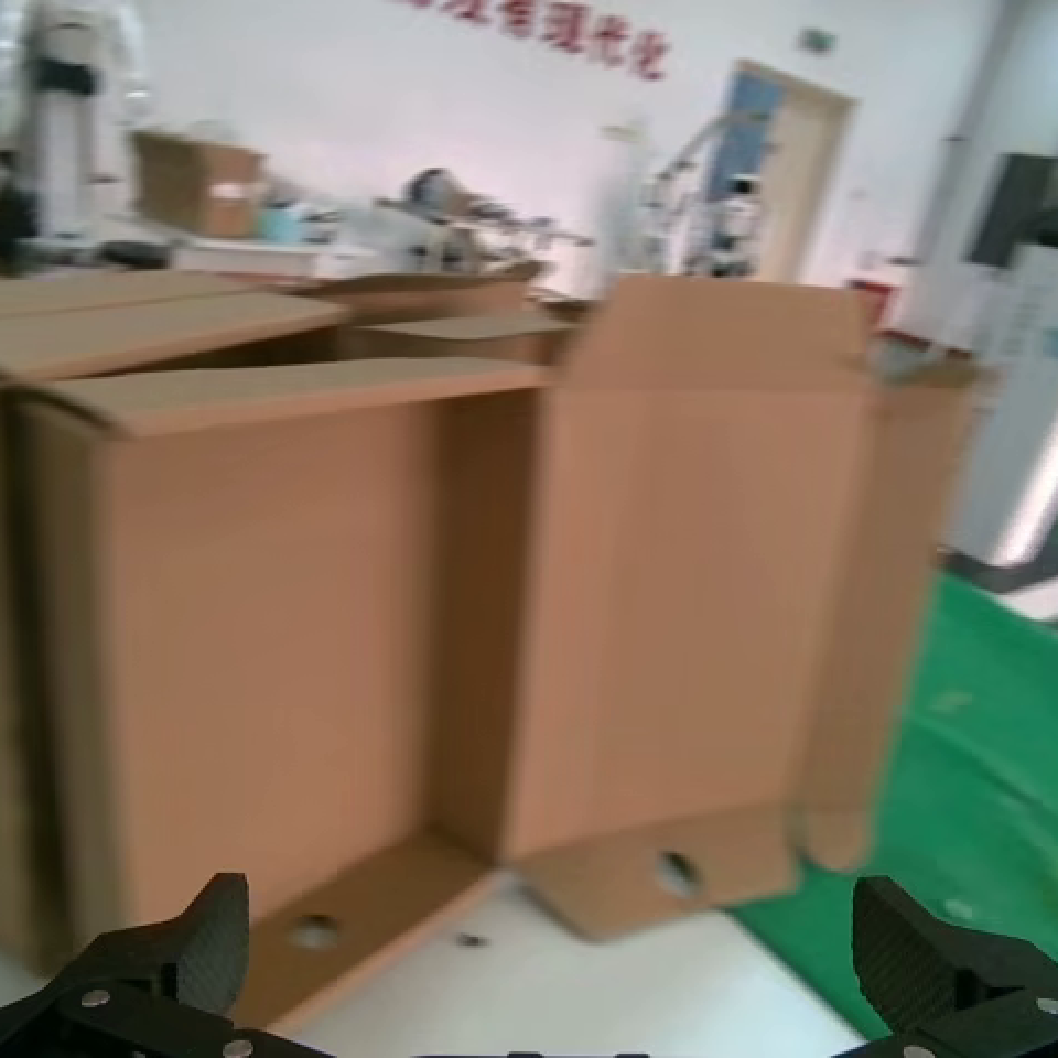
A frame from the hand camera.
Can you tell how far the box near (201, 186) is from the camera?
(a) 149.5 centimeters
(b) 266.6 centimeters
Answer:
b
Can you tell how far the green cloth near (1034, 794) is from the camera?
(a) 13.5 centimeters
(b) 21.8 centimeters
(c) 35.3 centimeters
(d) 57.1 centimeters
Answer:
d
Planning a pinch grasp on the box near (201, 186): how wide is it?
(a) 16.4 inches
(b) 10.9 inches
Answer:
b
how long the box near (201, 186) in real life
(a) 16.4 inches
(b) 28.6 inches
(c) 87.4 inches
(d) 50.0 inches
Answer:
a
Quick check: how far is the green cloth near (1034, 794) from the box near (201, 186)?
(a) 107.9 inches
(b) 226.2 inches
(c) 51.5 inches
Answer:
a
